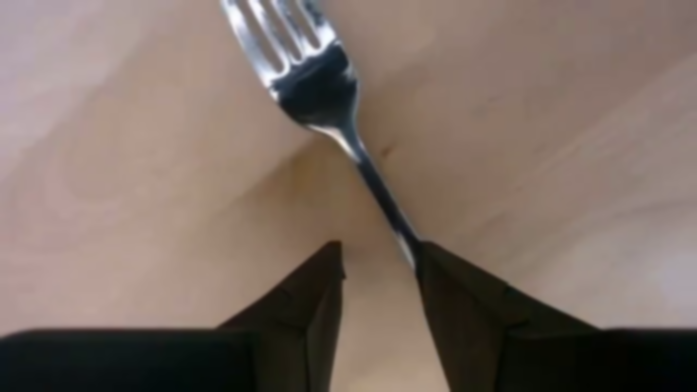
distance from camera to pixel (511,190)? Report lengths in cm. 10.4 cm from the camera.
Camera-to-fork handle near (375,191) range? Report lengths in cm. The fork handle near (375,191) sits about 10.3 cm away.
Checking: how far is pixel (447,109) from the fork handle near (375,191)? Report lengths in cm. I get 3.0 cm.
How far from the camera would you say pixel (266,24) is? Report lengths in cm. Approximately 9.0 cm.
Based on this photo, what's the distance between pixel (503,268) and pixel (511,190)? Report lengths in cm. Around 2.6 cm, point to point.
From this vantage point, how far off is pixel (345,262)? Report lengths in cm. Depth: 10.8 cm.
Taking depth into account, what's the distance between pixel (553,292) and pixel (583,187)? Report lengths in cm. ~3.5 cm
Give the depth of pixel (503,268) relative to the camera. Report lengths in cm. Pixel (503,268) sits about 11.1 cm away.
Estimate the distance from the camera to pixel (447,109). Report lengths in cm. Approximately 9.7 cm.
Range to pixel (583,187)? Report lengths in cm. It's about 10.4 cm away.
